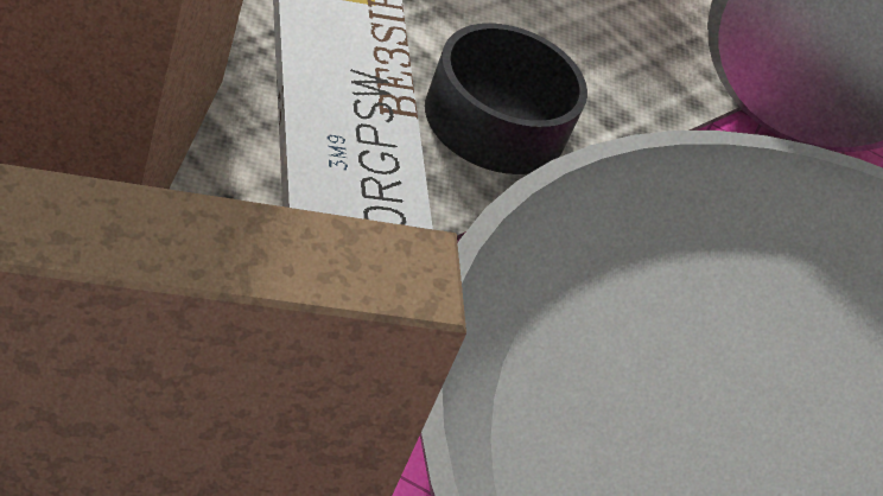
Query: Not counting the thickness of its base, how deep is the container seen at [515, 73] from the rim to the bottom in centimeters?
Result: 1.2
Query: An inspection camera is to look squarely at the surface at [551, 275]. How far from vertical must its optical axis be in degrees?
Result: 32
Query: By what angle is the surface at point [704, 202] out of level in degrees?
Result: 37
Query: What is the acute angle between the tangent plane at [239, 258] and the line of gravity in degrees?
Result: 90
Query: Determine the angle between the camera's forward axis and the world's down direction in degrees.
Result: 46
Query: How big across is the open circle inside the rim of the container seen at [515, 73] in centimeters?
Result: 3.3
